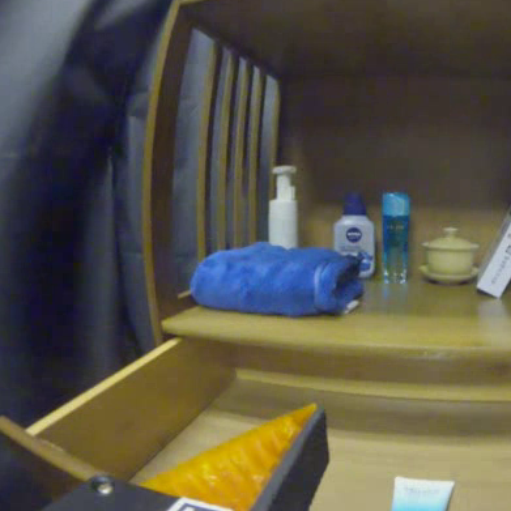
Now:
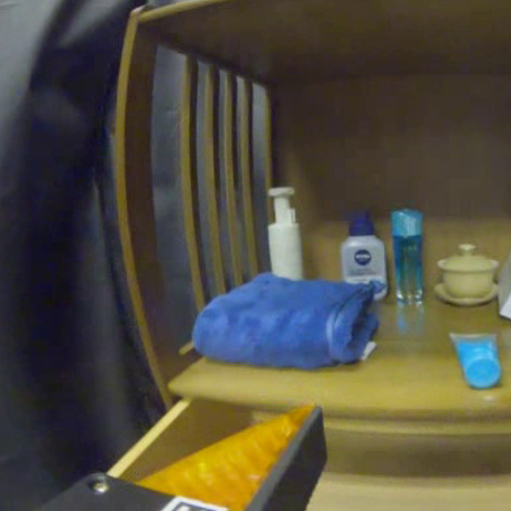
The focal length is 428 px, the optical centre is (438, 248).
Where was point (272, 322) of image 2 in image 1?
[265, 270]
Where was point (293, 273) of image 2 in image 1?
[288, 243]
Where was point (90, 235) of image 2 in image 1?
[99, 209]
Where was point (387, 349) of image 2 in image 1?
[369, 310]
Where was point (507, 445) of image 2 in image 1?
[480, 411]
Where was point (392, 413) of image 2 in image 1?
[367, 352]
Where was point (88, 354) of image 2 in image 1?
[83, 322]
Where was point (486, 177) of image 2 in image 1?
[473, 170]
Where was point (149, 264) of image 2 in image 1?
[163, 211]
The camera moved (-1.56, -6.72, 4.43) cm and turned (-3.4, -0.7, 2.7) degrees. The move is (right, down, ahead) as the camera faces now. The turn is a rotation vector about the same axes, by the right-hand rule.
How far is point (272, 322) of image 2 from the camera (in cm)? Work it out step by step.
Match in image 1: (265, 270)
Lens distortion: too large to triangulate
Depth ≈ 36.8 cm
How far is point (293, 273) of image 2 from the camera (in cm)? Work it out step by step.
Match in image 1: (288, 243)
Lens distortion: too large to triangulate
Depth ≈ 55.0 cm
